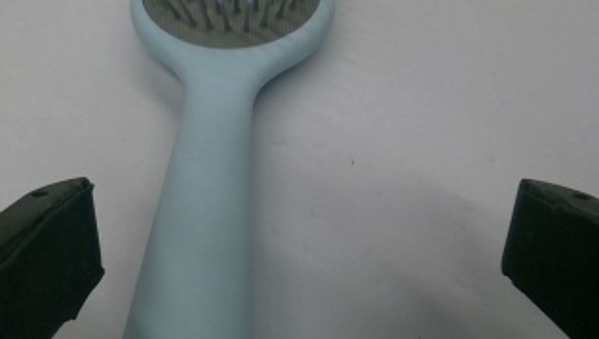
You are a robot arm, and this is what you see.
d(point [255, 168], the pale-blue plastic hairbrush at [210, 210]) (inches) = 1.3
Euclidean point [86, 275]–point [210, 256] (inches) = 1.1
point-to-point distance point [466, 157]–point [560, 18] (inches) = 3.2
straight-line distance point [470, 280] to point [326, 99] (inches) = 2.8
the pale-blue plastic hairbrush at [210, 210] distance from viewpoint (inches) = 3.9
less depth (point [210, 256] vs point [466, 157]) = point [210, 256]
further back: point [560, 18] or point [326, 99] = point [560, 18]
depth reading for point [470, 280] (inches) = 4.6
